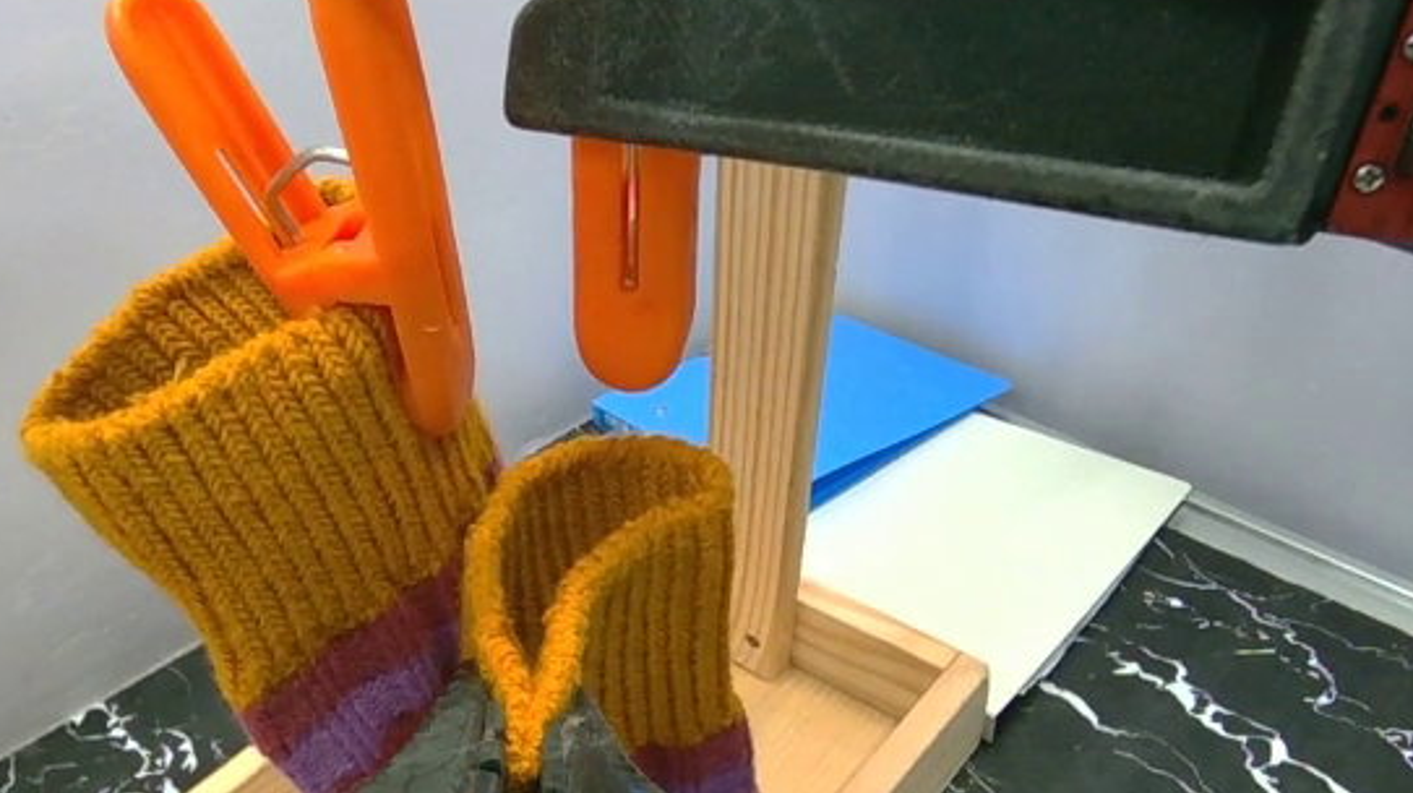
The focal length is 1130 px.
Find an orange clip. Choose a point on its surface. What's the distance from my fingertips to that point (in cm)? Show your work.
Where the fingertips would meet: at (524, 690), depth ~ 14.9 cm
Orange clip: at (634, 181), depth ~ 13.4 cm
Ahead = object depth - fingertip depth = 13.4 - 14.9 = -1.5 cm
Right of the fingertips ~ 1.3 cm
Down from the fingertips ~ -6.2 cm
Distance = sqrt(ahead**2 + right**2 + down**2) = sqrt((-1.5)**2 + 1.3**2 + (-6.2)**2) = 6.5 cm
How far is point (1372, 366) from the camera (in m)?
0.561
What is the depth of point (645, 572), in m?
0.143
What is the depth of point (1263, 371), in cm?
60.7
